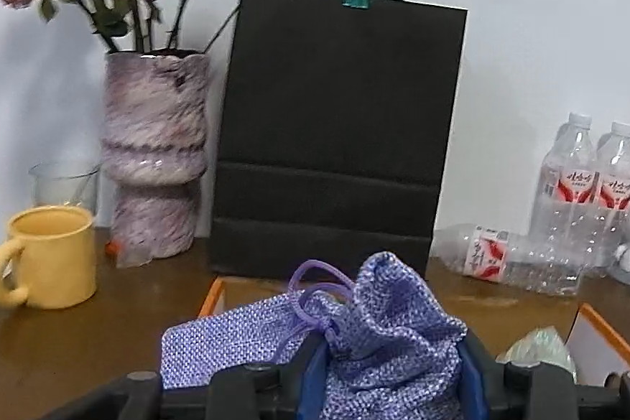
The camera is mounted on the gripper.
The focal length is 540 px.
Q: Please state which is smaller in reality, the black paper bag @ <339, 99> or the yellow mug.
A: The yellow mug.
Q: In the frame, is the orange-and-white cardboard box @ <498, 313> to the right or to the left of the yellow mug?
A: Right.
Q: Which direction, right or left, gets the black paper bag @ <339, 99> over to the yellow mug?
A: Left.
